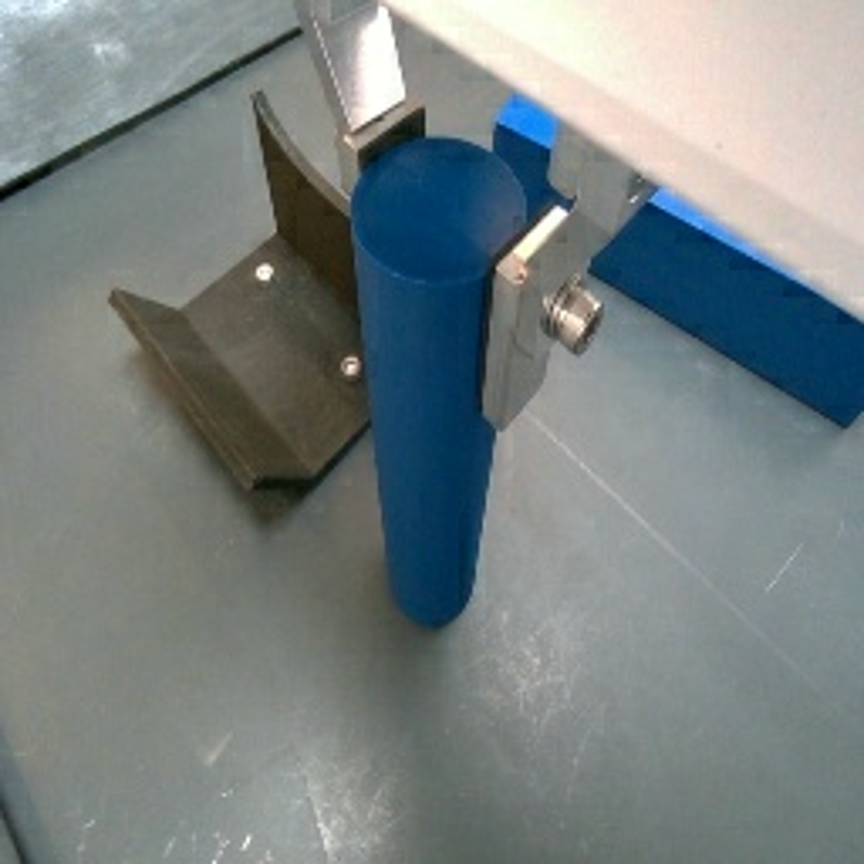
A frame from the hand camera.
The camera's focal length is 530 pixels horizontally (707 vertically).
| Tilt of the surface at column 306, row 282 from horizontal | 3° |
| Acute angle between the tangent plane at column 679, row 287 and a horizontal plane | 87° |
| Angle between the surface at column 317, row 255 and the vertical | 3° |
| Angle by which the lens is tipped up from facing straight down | 34° |
